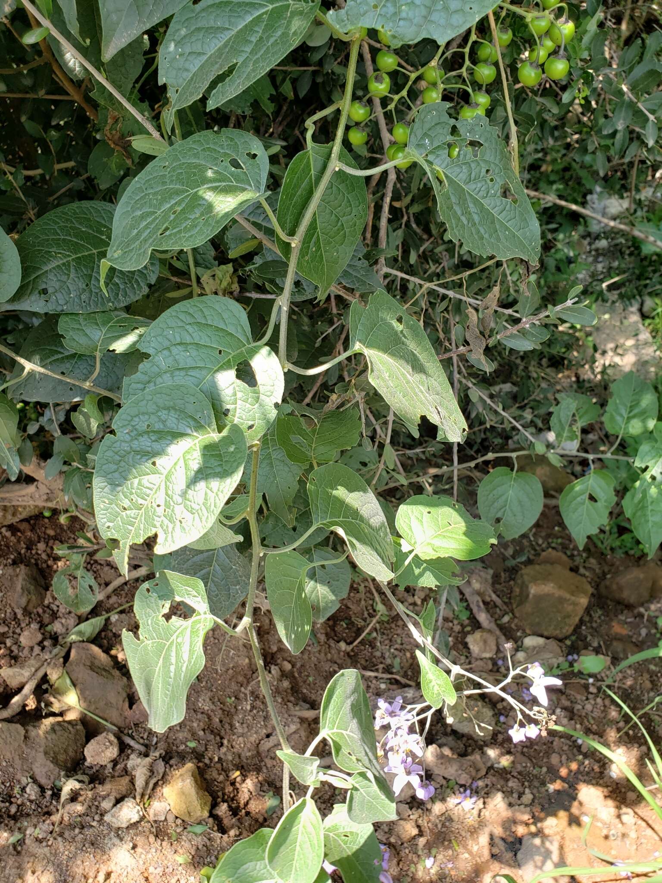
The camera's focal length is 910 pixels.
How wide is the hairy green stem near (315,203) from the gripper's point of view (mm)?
3 millimetres
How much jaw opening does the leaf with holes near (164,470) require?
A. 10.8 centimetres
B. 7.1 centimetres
B
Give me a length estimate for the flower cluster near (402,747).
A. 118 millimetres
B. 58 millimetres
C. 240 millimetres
B
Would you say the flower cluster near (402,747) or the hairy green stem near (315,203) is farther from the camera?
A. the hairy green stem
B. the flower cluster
B
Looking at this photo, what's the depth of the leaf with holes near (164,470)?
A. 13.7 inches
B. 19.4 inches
A
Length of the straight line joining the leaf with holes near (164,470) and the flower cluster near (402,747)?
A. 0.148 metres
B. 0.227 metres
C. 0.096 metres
B
